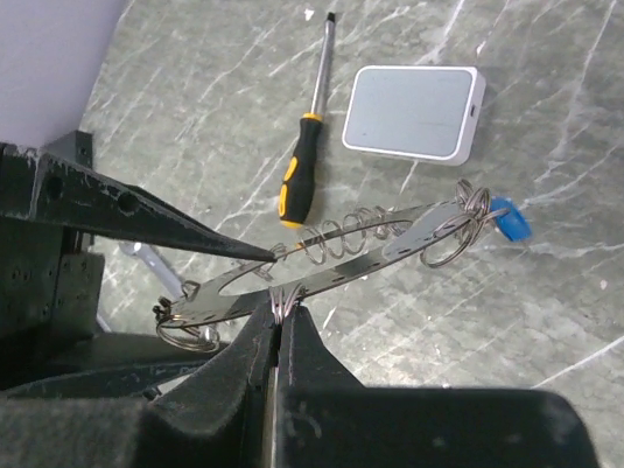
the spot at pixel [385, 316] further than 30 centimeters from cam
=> yep
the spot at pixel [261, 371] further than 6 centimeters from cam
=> yep
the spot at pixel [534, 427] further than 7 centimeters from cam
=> nope
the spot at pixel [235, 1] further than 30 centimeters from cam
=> yep
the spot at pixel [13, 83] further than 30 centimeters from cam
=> yep
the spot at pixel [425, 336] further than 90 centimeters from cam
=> nope
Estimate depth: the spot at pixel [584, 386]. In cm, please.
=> 32.7
